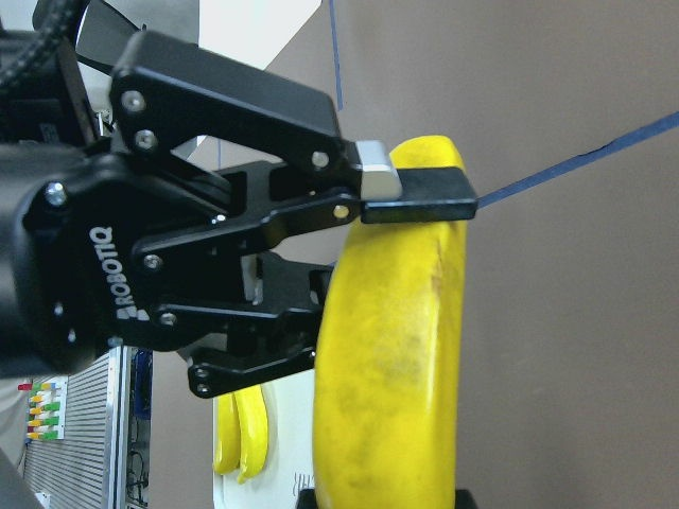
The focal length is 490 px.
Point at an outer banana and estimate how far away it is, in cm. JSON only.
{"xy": [385, 413], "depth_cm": 11.8}
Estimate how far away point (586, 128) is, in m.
0.377
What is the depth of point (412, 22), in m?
0.556
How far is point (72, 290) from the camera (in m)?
0.154
